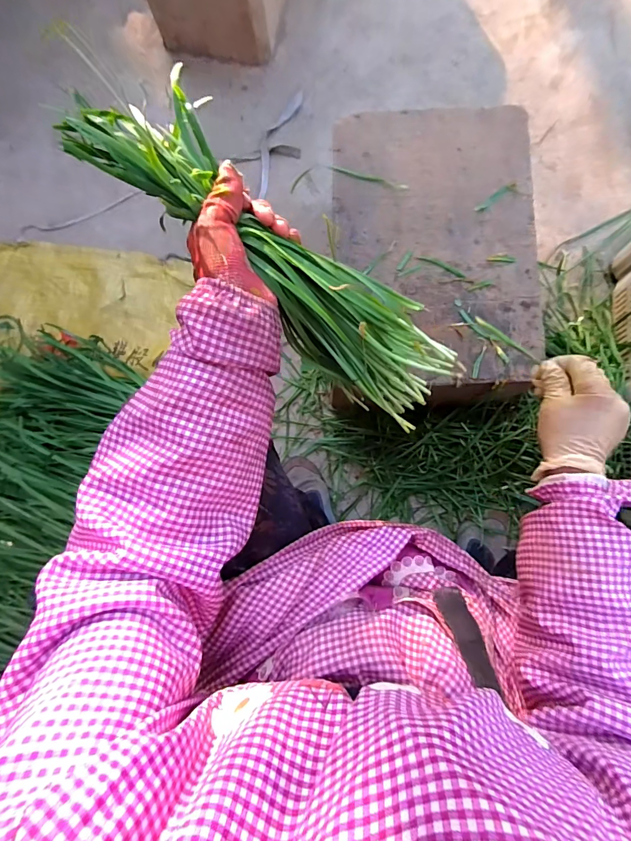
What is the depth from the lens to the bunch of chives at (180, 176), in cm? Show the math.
Edges: (78, 100), (426, 399)
Actual size across the view ≈ 39.5 cm
Size in the image = sqrt((426 - 78)^2 + (399 - 100)^2) = 459 px
Focal length ≈ 390 px
Depth = focal length * actual size / size in the image = 390 * 39.5 / 459 = 33.6 cm
